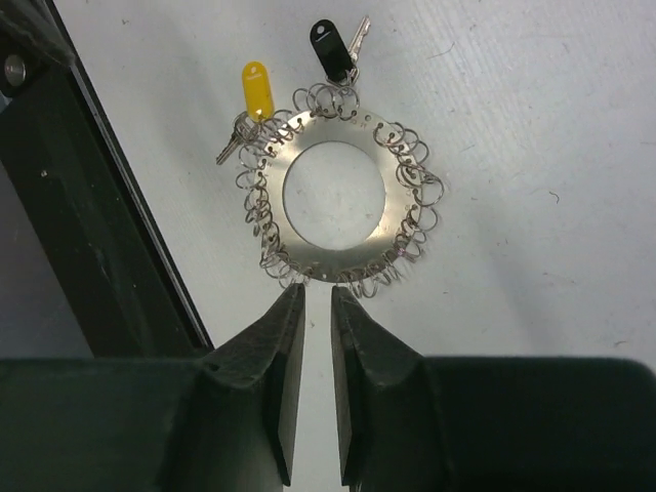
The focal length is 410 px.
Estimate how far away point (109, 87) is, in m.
0.383
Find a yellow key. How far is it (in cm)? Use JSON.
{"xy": [253, 76], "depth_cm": 32.7}
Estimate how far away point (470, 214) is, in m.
0.289
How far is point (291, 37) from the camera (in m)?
0.314
